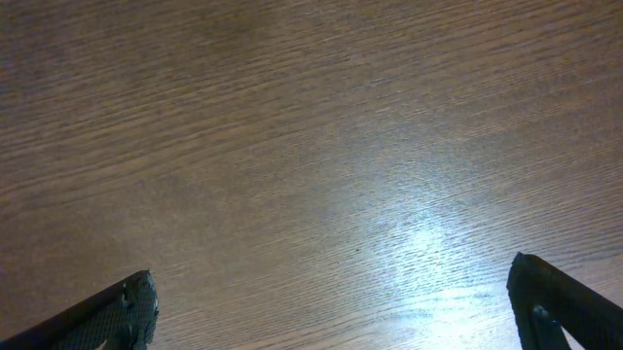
what depth is the point at (211, 160) at
[centimetres] Format: JSON
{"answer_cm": 18.9}
how far away is the point at (235, 256) from the camera in this shot
[centimetres] Format: JSON
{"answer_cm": 21.0}
For this image, is the camera closer to the point at (373, 274) or not, when compared with the point at (478, 33)? Format: JSON
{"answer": false}
Let me know how far beyond the point at (571, 315) the point at (436, 99) sits along the viewing direction. [centimetres] Format: JSON
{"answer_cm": 13.0}
What distance is the point at (131, 262) from the camera at? [centimetres] Format: JSON
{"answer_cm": 20.3}
How far is it from the point at (478, 33) over to the point at (373, 274)? [centimetres] Format: JSON
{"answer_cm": 17.0}
